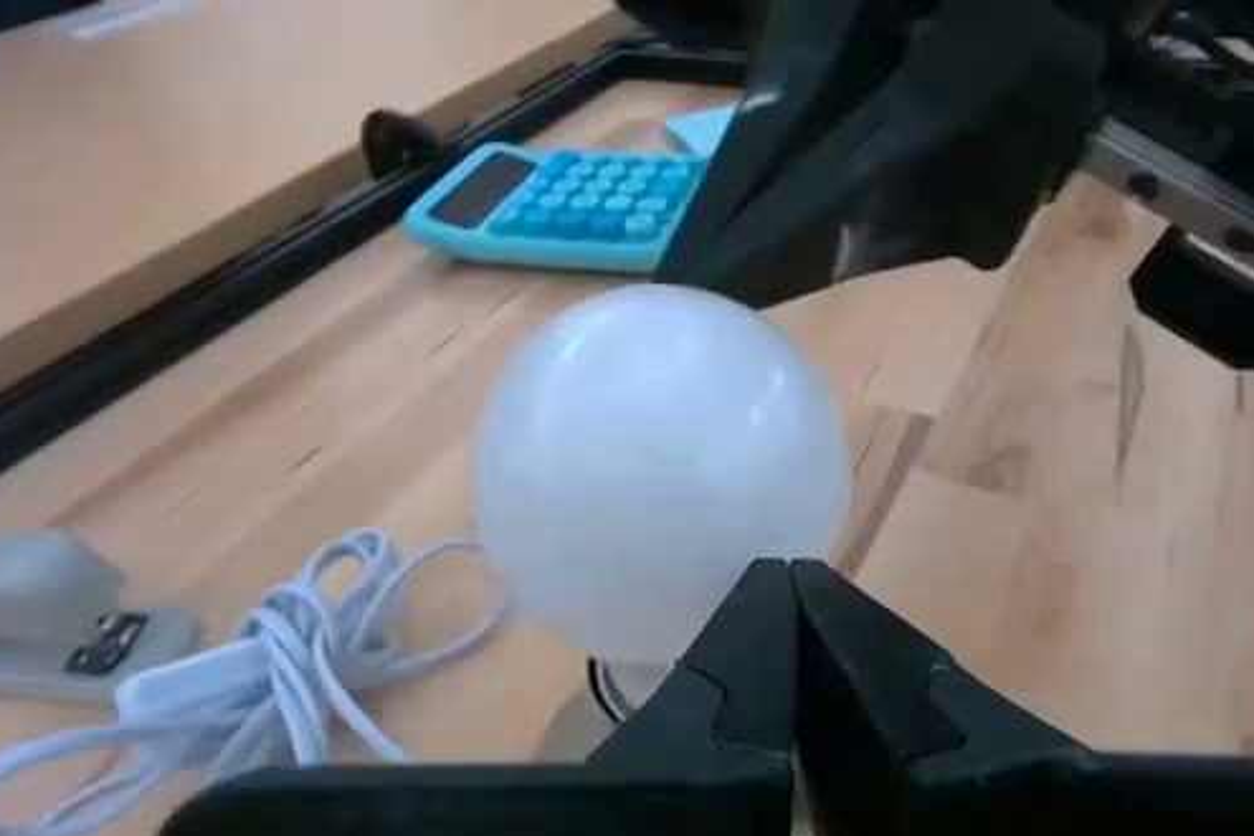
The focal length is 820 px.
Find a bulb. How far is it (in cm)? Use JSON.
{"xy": [659, 457], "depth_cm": 12.1}
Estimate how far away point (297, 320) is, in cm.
42.5
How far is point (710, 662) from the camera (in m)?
0.074
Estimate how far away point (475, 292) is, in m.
0.431
